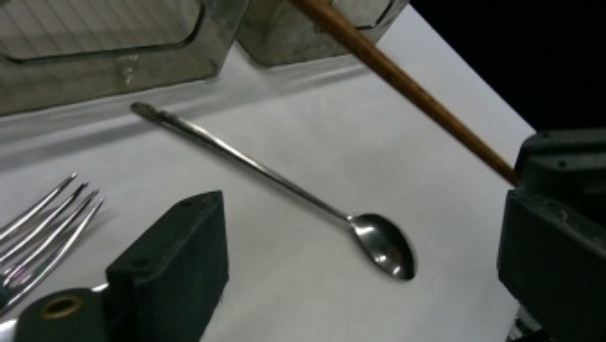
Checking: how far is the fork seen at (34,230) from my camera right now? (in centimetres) The depth is 15.5 centimetres.
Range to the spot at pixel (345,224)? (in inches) Looks like 9.0 inches.
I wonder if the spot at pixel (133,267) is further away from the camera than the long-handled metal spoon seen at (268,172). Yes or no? No
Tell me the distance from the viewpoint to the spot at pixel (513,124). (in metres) 0.433 metres, roughly.
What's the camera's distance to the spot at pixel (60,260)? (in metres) Around 0.152 metres.
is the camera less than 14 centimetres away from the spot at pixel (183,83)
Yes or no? No
